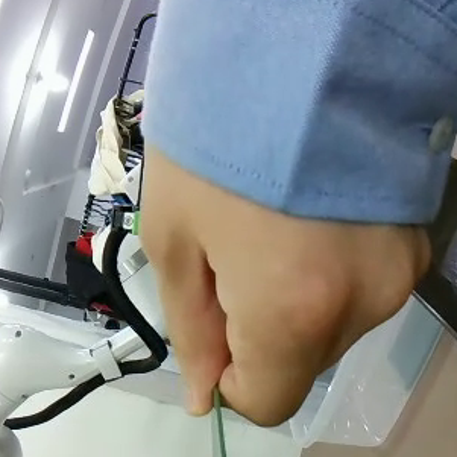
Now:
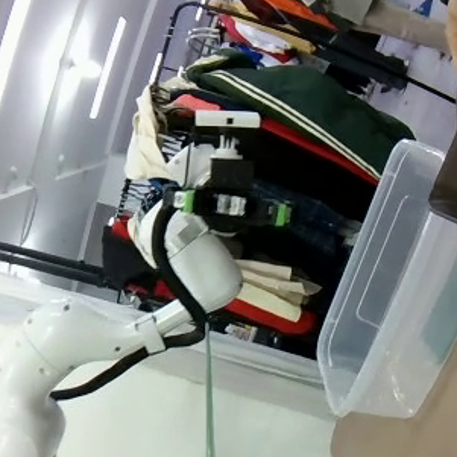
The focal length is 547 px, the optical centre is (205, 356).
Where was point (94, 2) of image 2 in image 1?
[63, 13]
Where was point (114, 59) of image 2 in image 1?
[82, 72]
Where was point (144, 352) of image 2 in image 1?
[101, 379]
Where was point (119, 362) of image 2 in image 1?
[74, 389]
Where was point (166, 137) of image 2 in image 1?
[129, 151]
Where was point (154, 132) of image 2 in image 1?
[117, 147]
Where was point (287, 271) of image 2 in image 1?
hidden
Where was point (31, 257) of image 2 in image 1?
out of view
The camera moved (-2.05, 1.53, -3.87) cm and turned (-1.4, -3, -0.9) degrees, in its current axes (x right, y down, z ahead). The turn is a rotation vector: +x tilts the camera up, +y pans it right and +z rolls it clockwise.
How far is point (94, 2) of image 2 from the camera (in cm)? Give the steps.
Match in image 1: (63, 13)
Lens distortion: too large to triangulate
Estimated depth ≈ 387.5 cm
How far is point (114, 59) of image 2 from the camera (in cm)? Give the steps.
Match in image 1: (82, 72)
Lens distortion: too large to triangulate
Estimated depth ≈ 509.0 cm
